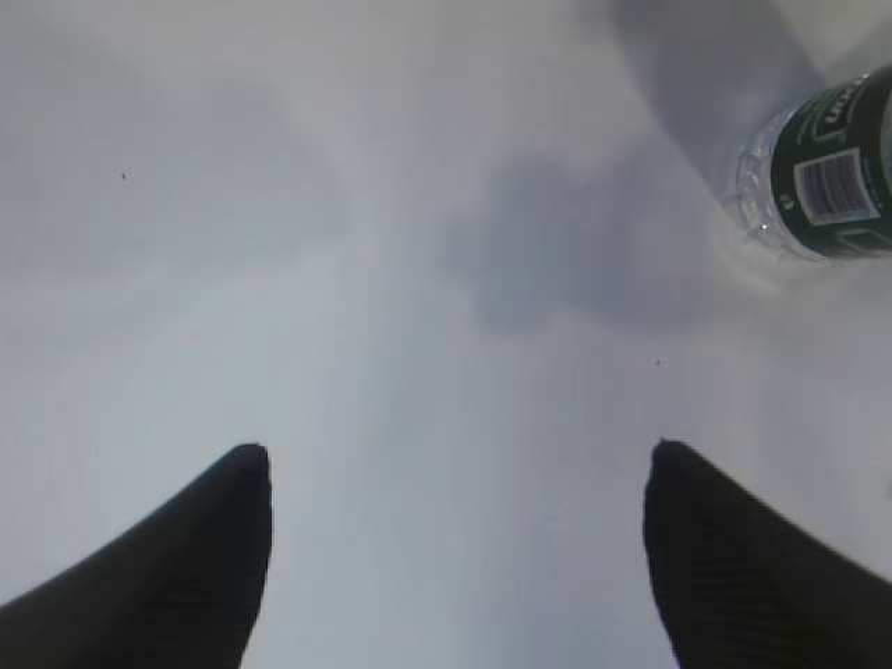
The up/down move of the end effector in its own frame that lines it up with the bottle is 0.04 m up.
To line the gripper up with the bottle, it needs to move 0.11 m right.
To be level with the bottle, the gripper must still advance 0.11 m.
